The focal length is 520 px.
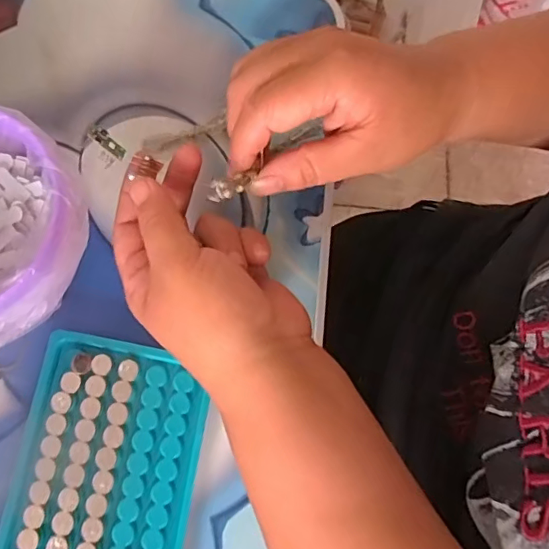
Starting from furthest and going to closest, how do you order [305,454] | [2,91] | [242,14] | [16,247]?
[242,14] → [2,91] → [16,247] → [305,454]

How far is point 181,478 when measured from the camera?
281mm

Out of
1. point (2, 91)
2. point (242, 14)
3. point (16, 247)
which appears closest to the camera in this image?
point (16, 247)

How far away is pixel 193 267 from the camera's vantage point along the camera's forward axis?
8.94 inches

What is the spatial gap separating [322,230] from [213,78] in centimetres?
12.6

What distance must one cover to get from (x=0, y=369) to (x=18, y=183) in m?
0.116

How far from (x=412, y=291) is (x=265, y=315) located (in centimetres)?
22.8

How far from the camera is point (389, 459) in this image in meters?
0.237

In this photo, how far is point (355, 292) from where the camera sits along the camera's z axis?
439 millimetres

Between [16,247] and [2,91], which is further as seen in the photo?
[2,91]

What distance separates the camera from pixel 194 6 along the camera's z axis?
0.350 metres

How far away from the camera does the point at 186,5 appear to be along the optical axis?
1.147 feet

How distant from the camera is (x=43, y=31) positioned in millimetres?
332

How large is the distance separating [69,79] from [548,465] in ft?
1.095

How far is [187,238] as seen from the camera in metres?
0.240

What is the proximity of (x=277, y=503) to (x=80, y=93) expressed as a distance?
273mm

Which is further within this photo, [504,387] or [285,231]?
[285,231]

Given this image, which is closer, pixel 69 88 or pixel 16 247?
pixel 16 247

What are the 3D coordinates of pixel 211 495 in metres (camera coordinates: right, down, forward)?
(-0.036, 0.120, 0.290)

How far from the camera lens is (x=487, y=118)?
285mm

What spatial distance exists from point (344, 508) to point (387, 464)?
3.2 cm

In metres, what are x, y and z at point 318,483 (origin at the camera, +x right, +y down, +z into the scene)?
(0.015, 0.081, 0.214)

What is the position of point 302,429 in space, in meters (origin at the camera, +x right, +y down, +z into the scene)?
(0.010, 0.062, 0.219)
